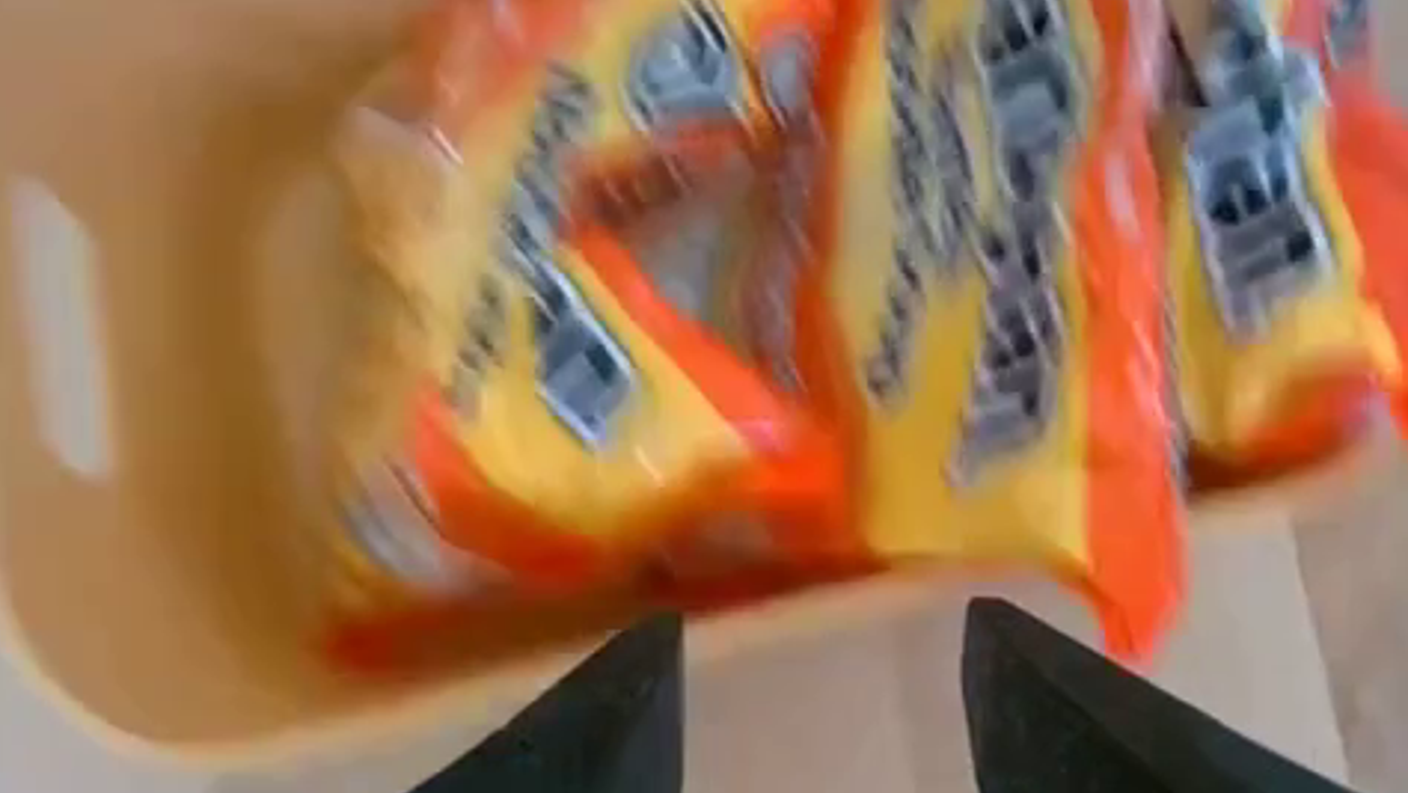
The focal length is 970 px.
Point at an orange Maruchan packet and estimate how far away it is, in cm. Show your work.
Position in the image: (984, 301)
Edges: (800, 317), (1159, 305)
Apparent size = √((1159 − 800)² + (317 − 305)²) = 359 px
Physical size ≈ 5.0 cm
Distance from the camera = focal length × physical size / apparent size = 970 × 5.0 / 359 = 13.5 cm
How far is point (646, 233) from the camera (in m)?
0.160
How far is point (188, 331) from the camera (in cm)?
20.7
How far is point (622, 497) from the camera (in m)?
0.146
